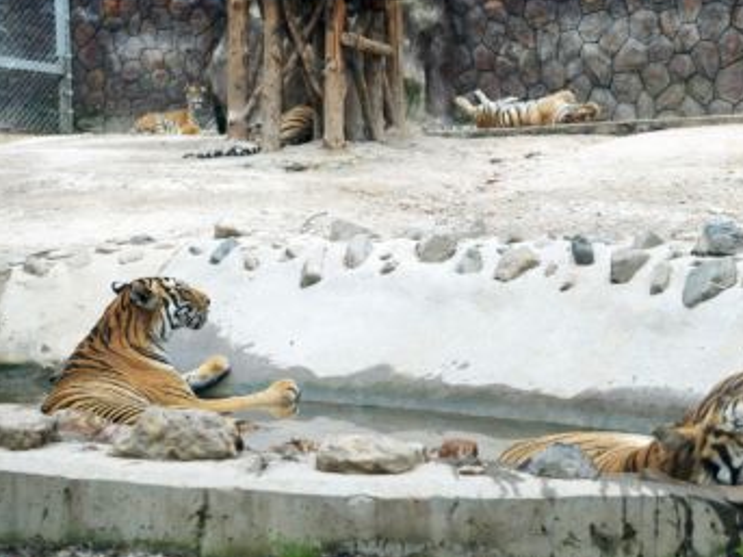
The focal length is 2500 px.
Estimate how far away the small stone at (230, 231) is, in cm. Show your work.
Opposite edges: (213, 232), (244, 232)
Real span ≈ 16.7 cm
Span in pixels = 244 - 213 = 31 px
Depth = focal length · real span / span in pixels = 2500 · 16.7 / 31 = 1346.8 cm
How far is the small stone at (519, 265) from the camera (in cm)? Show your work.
Opposite edges: (493, 277), (537, 253)
Real span ≈ 21.8 cm
Span in pixels = √((537 - 493)² + (277 - 253)²) = 50 px
Depth = focal length · real span / span in pixels = 2500 · 21.8 / 50 = 1090.0 cm
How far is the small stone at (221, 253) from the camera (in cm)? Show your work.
Opposite edges: (233, 237), (210, 263)
Real span ≈ 17.1 cm
Span in pixels = √((233 - 210)² + (263 - 237)²) = 35 px
Depth = focal length · real span / span in pixels = 2500 · 17.1 / 35 = 1221.4 cm
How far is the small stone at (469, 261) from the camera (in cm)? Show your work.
Opposite edges: (472, 245), (472, 273)
Real span ≈ 12.2 cm
Span in pixels = 273 - 245 = 28 px
Depth = focal length · real span / span in pixels = 2500 · 12.2 / 28 = 1089.3 cm
